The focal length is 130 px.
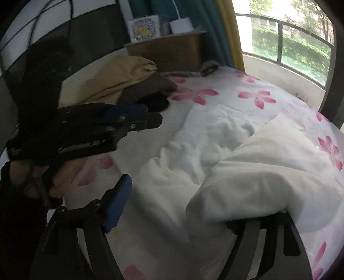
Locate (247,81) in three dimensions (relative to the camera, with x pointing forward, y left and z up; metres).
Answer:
(0.309, -0.220, 0.179)

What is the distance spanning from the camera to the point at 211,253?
0.101 meters

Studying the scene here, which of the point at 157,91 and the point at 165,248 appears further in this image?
the point at 157,91

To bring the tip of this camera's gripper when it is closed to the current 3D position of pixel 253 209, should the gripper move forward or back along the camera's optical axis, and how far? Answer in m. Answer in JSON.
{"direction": "back", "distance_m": 0.066}

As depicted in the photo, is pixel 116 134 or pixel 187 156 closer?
pixel 116 134

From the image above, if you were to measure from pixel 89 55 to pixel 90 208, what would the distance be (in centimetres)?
59.8

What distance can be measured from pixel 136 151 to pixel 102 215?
0.502 feet

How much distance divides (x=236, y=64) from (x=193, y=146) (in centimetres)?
36.5

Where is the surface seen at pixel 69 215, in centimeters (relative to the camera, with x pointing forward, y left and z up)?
(6.1, 7.1, -5.0)

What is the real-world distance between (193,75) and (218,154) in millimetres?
296

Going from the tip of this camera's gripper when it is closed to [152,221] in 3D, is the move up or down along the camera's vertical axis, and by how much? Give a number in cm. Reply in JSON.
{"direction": "down", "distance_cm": 5.5}

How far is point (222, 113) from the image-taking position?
0.239m

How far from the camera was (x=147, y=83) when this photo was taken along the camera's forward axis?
276 millimetres

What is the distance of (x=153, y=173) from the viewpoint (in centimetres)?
17.9

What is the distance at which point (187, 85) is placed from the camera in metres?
0.329

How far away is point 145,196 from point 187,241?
77 millimetres

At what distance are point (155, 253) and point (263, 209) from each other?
120mm

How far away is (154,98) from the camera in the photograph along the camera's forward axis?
28.3 cm

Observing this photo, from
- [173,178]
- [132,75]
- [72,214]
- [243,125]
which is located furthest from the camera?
[132,75]

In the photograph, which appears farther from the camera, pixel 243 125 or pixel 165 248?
pixel 243 125

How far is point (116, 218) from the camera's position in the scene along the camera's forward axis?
0.078 metres

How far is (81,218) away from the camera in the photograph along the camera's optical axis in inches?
2.40

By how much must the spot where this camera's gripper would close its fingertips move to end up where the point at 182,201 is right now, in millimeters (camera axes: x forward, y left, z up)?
(13, -12, -30)

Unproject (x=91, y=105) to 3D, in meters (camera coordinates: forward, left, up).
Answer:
(0.104, 0.074, 0.036)

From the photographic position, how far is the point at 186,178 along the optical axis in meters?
0.166

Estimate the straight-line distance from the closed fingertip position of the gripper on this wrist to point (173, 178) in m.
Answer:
0.040

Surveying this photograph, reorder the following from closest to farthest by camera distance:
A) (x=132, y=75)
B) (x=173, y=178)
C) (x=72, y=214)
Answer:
(x=72, y=214) < (x=173, y=178) < (x=132, y=75)
